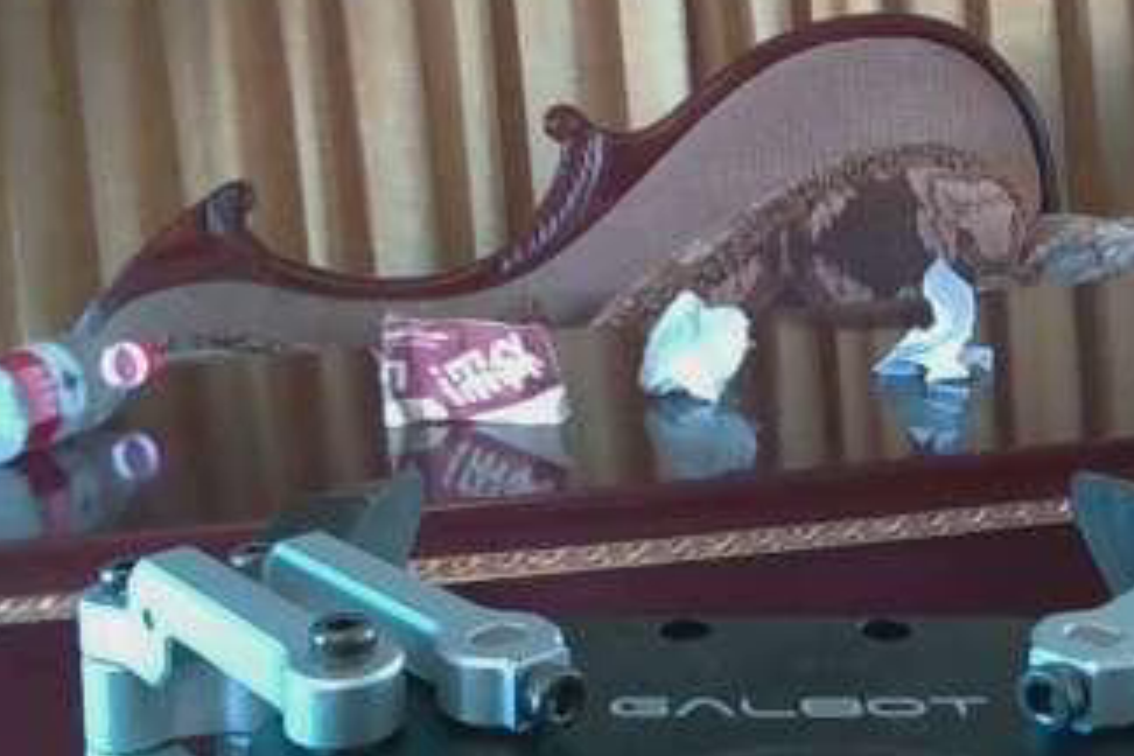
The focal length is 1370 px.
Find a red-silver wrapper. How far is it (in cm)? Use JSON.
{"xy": [446, 369], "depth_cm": 82.1}
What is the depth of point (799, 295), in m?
2.02
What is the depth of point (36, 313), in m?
2.80
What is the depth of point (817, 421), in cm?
77.3
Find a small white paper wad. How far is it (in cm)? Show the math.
Position in the image: (694, 348)
Edges: (648, 335), (741, 366)
Size in pixels = √((741 − 648)² + (366 − 335)²) = 98 px
Real size ≈ 6.0 cm
Distance from the camera = focal length × real size ÷ size in pixels = 1370 × 6.0 ÷ 98 = 83.9 cm
